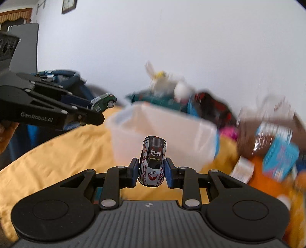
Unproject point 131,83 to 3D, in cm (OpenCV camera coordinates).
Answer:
(-13.1, -27.6, 80.5)

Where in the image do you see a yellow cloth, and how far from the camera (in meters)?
[57, 153], 0.362 meters

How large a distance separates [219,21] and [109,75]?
0.714 meters

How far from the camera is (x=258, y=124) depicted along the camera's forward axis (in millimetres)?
417

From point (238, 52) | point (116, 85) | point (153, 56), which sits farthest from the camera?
point (116, 85)

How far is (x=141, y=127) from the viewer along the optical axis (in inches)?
18.19

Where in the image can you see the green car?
(104,101)

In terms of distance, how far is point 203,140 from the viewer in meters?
0.389

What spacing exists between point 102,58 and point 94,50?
0.097 m

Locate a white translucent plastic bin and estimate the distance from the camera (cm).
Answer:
(164, 131), 44.0 cm

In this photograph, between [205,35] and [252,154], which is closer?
[252,154]

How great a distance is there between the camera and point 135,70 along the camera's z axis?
29.58 inches

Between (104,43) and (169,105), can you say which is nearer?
(169,105)

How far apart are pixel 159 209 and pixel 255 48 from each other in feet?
2.229

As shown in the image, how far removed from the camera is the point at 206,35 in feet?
1.648

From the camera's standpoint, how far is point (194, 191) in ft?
0.216

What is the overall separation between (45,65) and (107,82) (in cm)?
96.4

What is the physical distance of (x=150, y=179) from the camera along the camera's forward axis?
116 millimetres

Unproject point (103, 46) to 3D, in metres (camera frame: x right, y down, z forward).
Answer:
(-0.312, -0.523, 0.753)

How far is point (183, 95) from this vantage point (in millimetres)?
621
